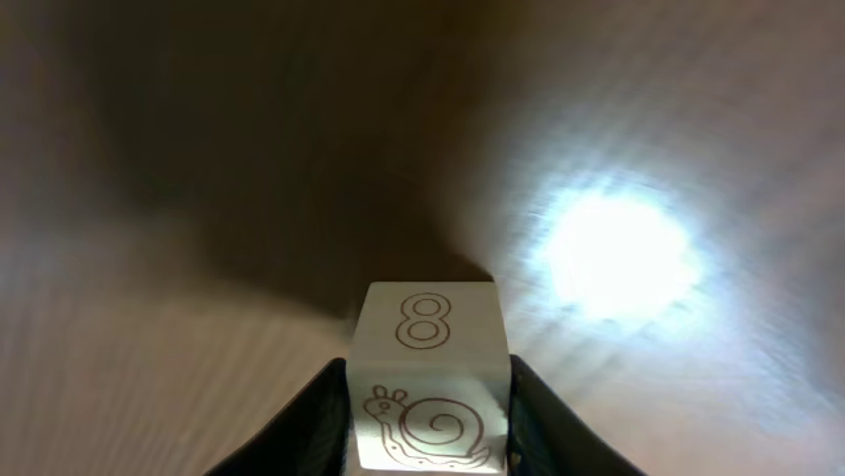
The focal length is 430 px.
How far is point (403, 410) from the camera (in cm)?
8.0
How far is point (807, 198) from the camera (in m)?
0.088
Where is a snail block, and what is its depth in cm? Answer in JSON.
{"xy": [429, 361], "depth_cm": 7.8}
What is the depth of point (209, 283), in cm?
11.0
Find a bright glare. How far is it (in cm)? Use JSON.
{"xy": [621, 253], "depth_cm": 9.7}
